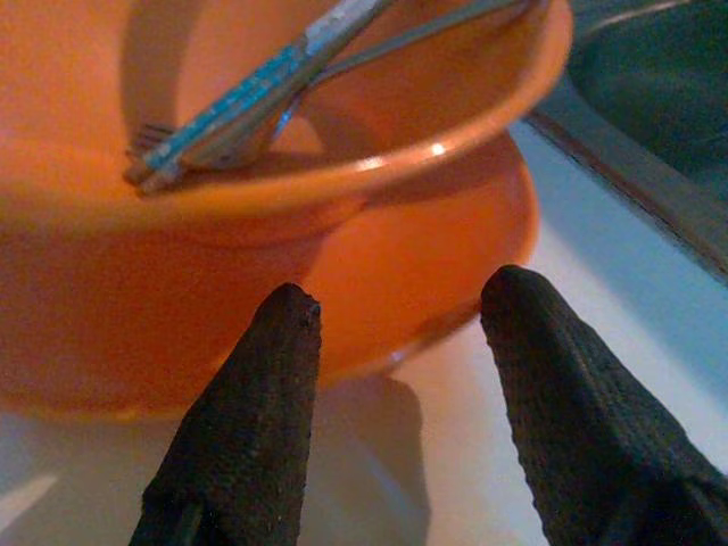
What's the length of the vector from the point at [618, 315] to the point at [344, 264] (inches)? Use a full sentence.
The actual distance between the point at [618, 315] and the point at [344, 264] is close to 3.5 inches.
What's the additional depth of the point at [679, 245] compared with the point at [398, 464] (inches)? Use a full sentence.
From the camera, the point at [679, 245] is more distant than the point at [398, 464] by 2.1 inches.
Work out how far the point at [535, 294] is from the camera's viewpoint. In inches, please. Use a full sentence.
The point at [535, 294] is at a depth of 3.3 inches.
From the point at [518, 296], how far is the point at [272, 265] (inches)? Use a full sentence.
The distance from the point at [518, 296] to the point at [272, 265] is 3.4 inches.
